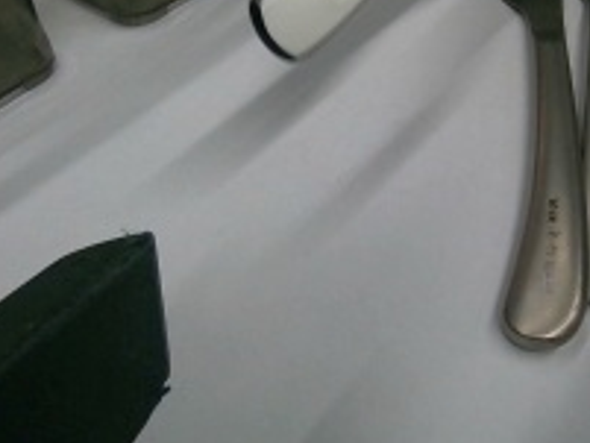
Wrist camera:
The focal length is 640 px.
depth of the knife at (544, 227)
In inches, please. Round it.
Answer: In camera coordinates, the knife at (544, 227) has a depth of 6 in.
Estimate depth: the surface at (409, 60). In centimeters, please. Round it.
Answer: From the lens, the surface at (409, 60) is about 20 cm away.
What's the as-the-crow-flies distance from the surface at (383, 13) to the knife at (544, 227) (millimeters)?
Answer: The straight-line distance between the surface at (383, 13) and the knife at (544, 227) is 104 mm.
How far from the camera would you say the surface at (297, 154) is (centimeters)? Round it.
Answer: Looking through the camera, the surface at (297, 154) is about 18 cm away.
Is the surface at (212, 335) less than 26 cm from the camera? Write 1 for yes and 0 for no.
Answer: 1
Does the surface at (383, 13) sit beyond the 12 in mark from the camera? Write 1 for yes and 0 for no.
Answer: 0
